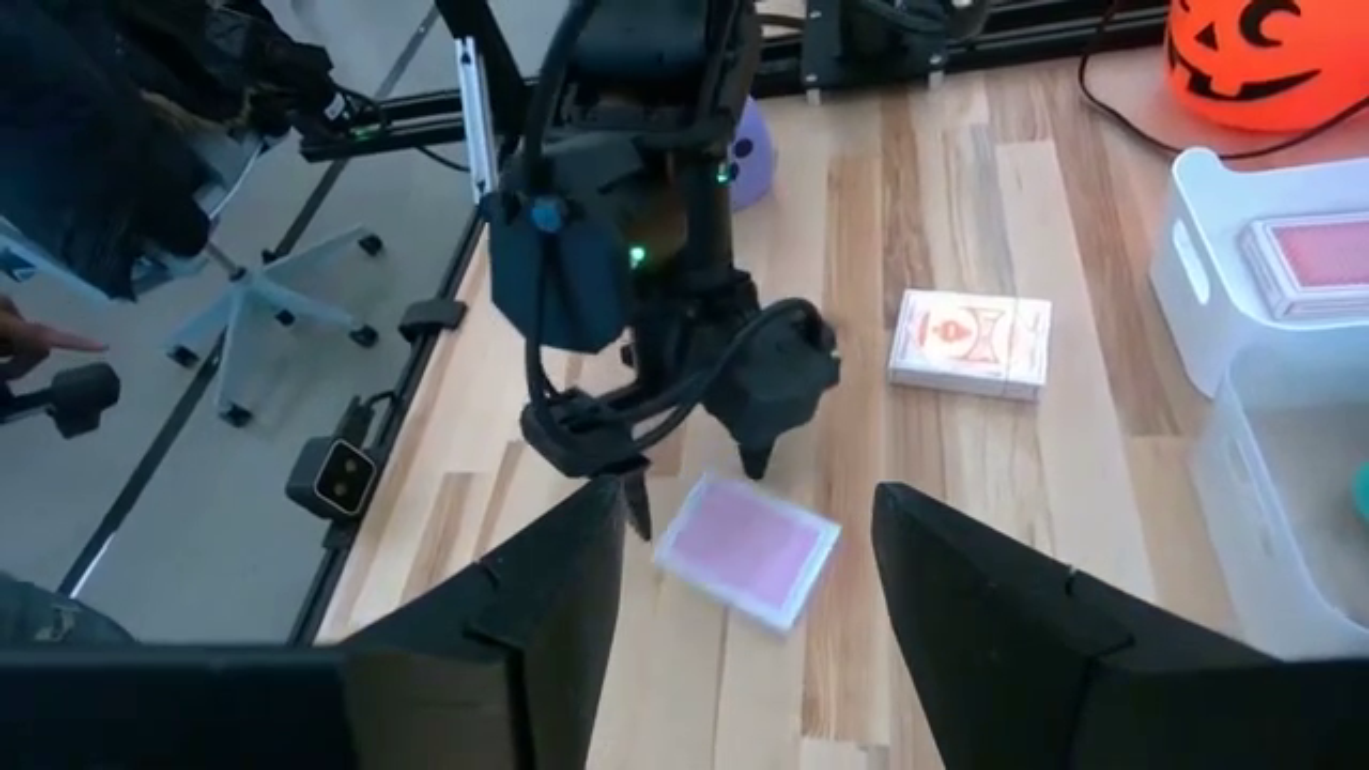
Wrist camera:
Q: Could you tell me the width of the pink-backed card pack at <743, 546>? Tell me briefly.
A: The pink-backed card pack at <743, 546> is approximately 9.2 centimeters in width.
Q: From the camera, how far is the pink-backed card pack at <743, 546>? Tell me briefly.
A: The camera is separated from the pink-backed card pack at <743, 546> by 41.1 centimeters.
